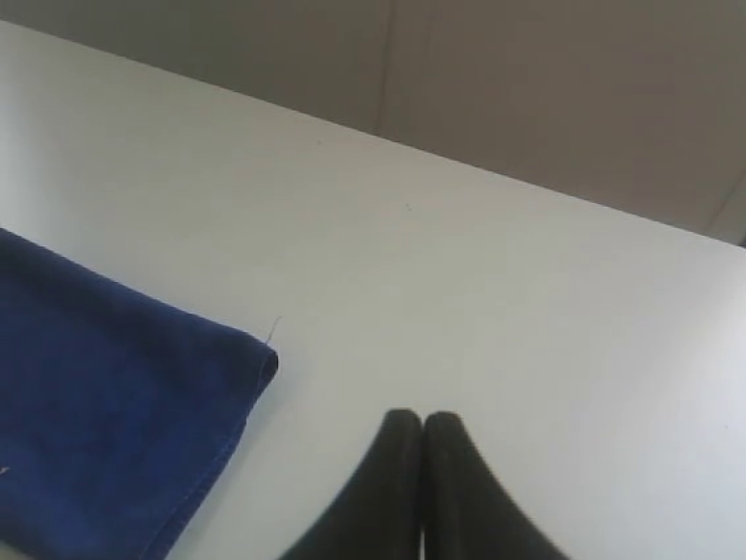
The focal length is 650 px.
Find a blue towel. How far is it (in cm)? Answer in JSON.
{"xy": [129, 394], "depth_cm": 42.5}
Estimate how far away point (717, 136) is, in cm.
99.3
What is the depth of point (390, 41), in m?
0.921
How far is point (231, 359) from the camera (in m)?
0.435
